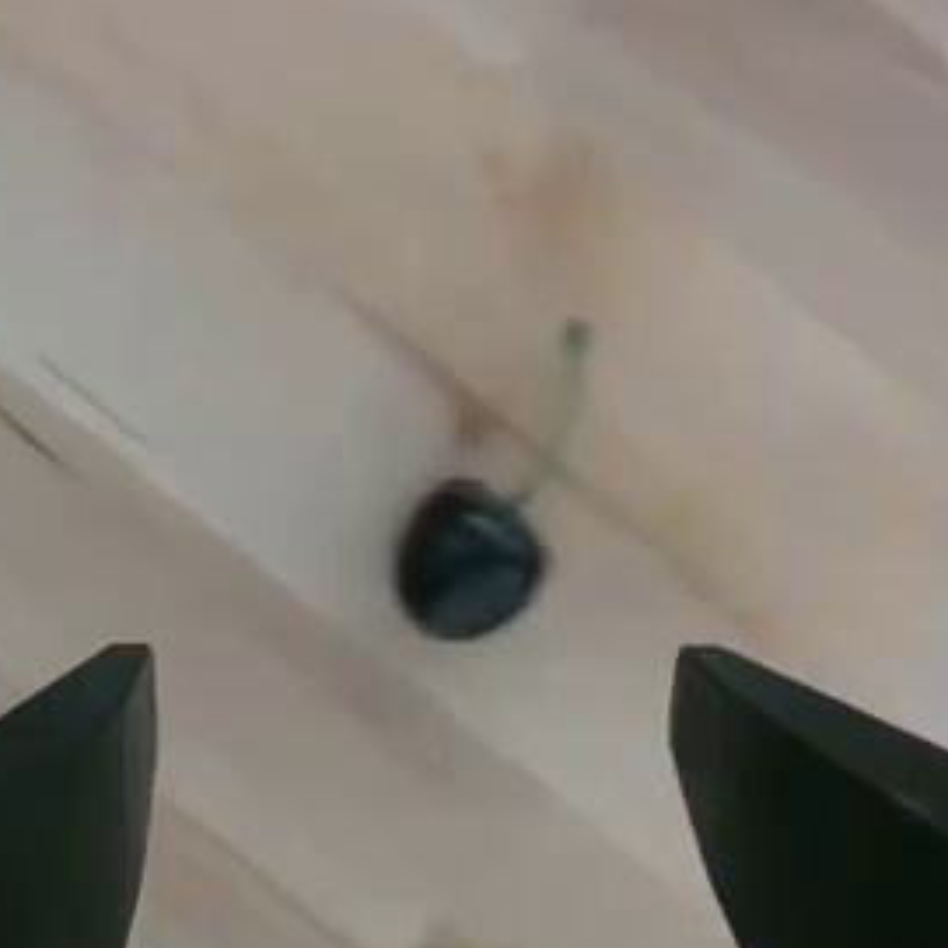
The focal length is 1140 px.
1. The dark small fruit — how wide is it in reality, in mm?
Around 24 mm.
